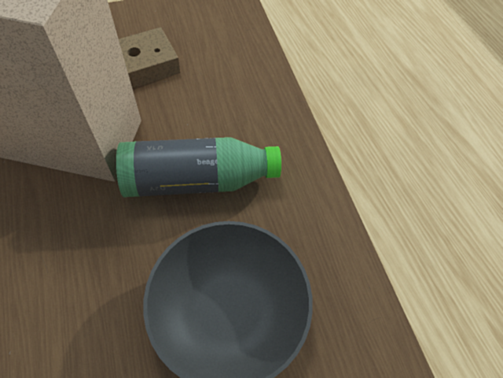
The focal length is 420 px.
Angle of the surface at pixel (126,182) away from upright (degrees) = 32
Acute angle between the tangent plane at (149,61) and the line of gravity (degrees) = 89
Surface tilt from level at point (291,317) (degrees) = 49
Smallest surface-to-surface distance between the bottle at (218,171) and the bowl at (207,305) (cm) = 4
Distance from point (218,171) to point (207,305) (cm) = 12
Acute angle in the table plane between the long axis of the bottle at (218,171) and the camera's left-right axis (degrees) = 5
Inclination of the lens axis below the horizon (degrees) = 61
